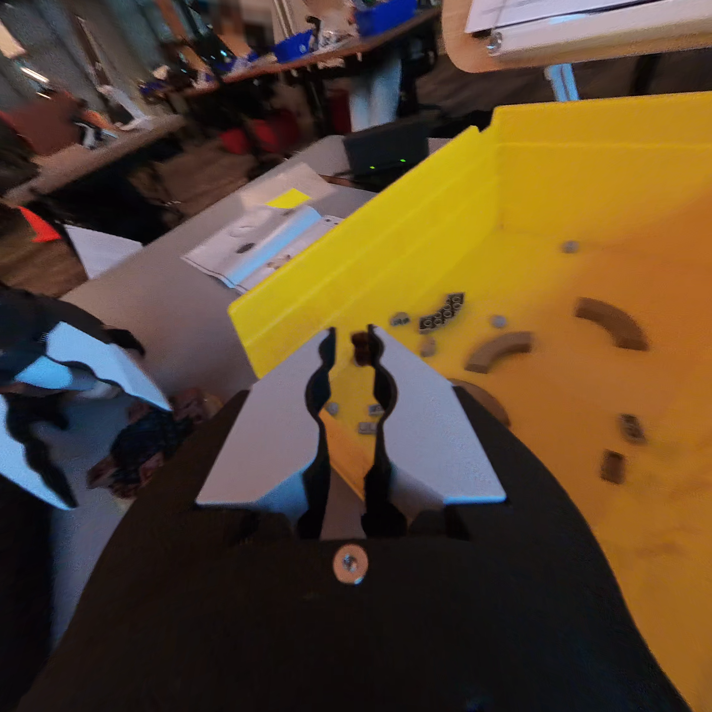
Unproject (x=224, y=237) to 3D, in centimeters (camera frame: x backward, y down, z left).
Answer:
(-51.1, -20.3, 22.4)

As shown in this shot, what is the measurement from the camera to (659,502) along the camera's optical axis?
144 millimetres

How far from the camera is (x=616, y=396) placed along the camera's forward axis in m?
0.181

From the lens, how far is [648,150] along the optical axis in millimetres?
200

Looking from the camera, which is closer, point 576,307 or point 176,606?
point 176,606

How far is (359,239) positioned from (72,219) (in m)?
1.782

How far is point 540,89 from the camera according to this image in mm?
2385

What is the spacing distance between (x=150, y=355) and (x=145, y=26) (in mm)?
7429

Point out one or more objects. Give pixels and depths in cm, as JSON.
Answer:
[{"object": "yellow bin", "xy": [385, 239], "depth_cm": 22.8}]

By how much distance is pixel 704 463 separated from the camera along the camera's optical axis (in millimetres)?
111

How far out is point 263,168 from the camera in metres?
2.930

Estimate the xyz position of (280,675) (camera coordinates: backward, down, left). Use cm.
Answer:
(-3.9, 4.2, 1.0)

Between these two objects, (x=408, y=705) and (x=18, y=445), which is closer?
(x=408, y=705)

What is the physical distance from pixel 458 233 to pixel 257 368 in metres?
0.217

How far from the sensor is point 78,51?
14.301 feet

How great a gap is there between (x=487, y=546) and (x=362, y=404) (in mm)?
173

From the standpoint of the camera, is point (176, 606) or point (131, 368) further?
point (131, 368)

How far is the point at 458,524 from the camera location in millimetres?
61
